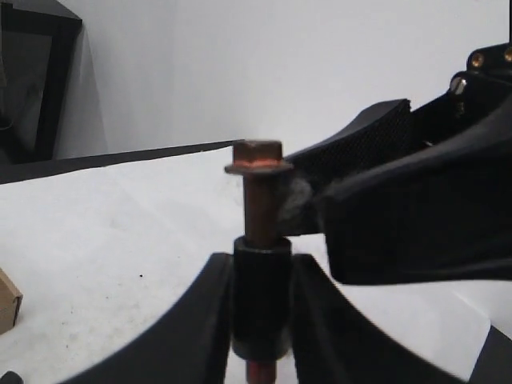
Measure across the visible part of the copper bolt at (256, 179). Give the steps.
True size ≈ 2.8 cm
Opposite edges: (245, 238), (264, 140)
Size in the image = √((264 - 245)² + (238 - 140)²) = 100 px
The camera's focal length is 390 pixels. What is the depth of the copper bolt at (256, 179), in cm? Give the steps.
Depth = focal length × true size / size in the image = 390 × 2.8 / 100 = 10.9 cm
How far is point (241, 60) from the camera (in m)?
0.91
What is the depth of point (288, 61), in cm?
83.9
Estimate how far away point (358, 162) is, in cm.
14.3
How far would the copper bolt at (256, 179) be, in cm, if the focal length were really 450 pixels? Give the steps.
Depth = focal length × true size / size in the image = 450 × 2.8 / 100 = 12.6 cm
